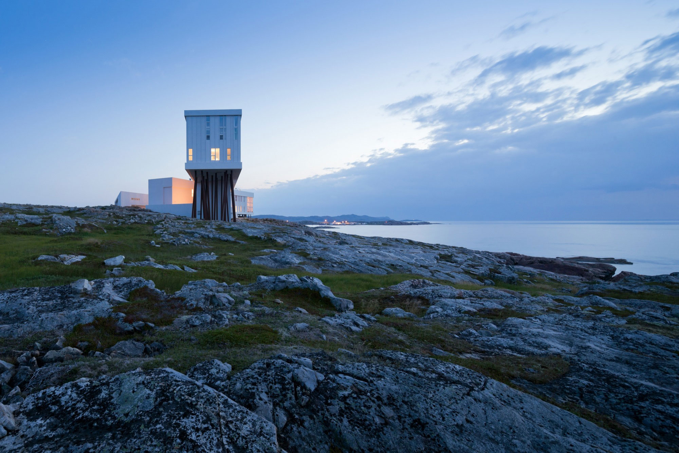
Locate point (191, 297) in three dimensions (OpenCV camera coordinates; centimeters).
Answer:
(-530, 254, 1102)

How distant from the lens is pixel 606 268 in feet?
156

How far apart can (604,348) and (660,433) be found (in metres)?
4.35

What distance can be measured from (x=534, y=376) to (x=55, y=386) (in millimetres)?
9331

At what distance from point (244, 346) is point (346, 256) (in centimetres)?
2608

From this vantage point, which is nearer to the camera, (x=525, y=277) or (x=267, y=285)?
(x=267, y=285)

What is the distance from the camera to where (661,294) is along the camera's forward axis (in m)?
23.5

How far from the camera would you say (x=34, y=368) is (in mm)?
6012

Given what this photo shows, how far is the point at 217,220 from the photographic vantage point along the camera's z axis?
2219 inches

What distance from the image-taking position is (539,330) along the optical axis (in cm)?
1084

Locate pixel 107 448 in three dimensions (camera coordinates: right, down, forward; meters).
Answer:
(-2.80, 2.69, 3.71)

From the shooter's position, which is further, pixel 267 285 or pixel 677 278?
pixel 677 278

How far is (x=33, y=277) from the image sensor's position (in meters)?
12.6

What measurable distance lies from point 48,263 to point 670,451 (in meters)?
22.3

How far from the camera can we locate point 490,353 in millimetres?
8945

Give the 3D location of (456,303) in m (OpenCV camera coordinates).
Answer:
(5.55, 3.64, 14.55)

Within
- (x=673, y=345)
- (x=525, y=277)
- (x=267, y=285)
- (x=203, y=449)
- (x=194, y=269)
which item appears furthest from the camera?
(x=525, y=277)

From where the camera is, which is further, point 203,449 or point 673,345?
point 673,345

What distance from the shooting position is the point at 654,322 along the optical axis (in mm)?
12672

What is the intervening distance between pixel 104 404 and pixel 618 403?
9.39m

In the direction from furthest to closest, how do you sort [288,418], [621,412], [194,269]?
1. [194,269]
2. [621,412]
3. [288,418]

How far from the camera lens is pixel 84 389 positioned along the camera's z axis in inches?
186

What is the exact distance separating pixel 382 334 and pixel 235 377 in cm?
516
